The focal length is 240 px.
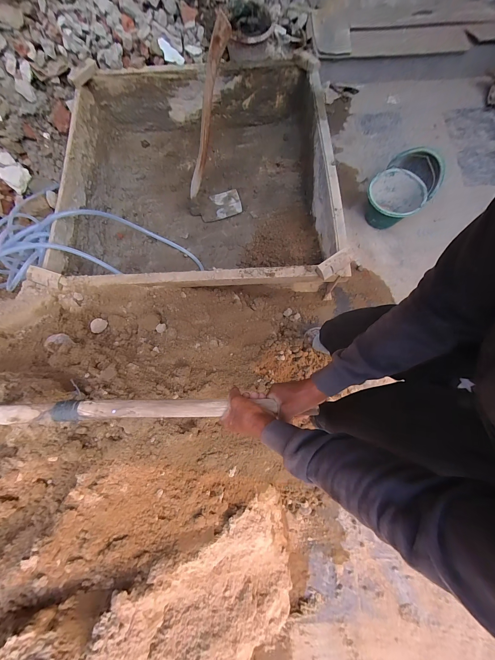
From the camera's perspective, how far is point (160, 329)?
0.83 metres

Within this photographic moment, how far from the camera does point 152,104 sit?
1.32m

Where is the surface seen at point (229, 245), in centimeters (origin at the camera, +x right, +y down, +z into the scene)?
(-9.5, -45.0, 129.3)

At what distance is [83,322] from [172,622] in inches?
33.83

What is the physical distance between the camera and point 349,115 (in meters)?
1.48

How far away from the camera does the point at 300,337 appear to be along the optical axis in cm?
110.7

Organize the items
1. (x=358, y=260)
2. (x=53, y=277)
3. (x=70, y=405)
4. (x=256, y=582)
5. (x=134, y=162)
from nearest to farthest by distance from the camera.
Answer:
(x=70, y=405) < (x=256, y=582) < (x=53, y=277) < (x=358, y=260) < (x=134, y=162)

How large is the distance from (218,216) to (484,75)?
1692mm

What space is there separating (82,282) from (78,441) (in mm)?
610

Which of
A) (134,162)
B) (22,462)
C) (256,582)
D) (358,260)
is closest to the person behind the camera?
(22,462)

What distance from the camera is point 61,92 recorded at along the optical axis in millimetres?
1164

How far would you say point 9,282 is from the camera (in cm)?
107.8

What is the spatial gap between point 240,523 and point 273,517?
20.3 centimetres

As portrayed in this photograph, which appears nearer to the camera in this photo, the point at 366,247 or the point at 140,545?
the point at 140,545

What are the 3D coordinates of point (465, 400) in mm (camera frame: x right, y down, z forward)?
(312, 101, 349)

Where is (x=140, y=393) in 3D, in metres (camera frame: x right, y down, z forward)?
(-0.283, 0.167, 0.645)

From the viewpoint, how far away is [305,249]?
110.5 cm

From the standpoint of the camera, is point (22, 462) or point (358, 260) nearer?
point (22, 462)

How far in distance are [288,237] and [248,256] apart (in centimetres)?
22.2

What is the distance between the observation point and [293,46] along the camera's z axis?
4.251 feet

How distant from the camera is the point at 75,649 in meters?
0.45

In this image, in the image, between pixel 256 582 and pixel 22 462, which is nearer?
pixel 22 462

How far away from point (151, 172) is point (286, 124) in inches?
32.28
